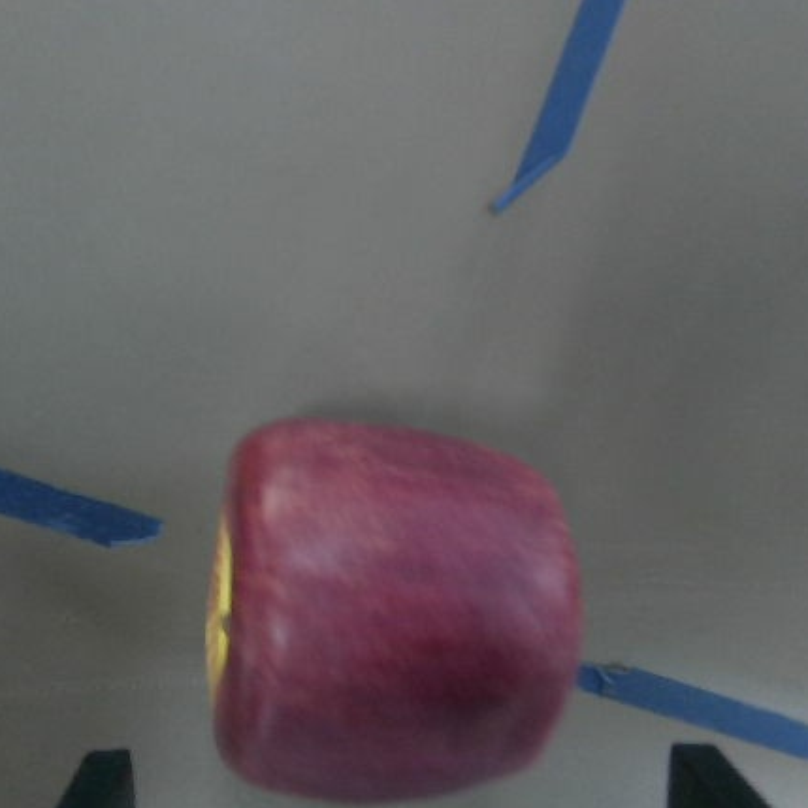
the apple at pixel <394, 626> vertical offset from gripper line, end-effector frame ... Up 2.6 centimeters
